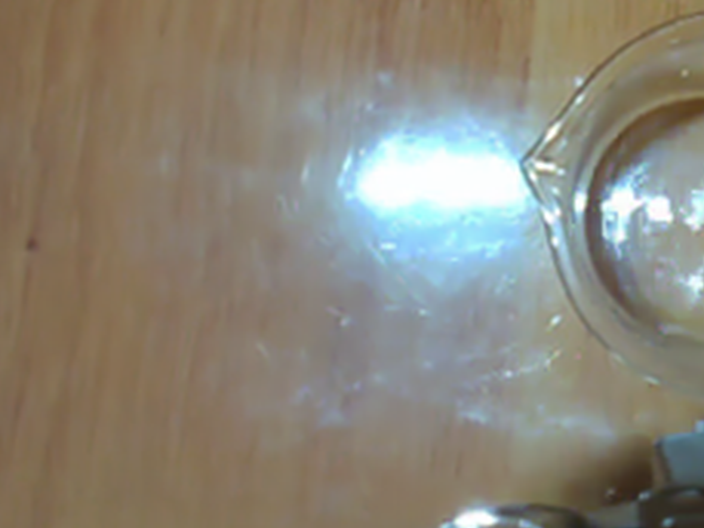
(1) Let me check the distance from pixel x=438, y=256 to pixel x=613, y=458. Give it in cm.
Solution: roughly 6.5 cm
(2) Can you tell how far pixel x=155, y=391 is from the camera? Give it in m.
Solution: roughly 0.356 m
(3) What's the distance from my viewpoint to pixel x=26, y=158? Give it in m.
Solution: roughly 0.363 m
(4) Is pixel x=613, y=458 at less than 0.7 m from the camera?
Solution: yes
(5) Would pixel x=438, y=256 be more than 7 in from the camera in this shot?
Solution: yes
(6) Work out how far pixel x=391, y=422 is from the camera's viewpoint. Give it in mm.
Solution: roughly 345 mm
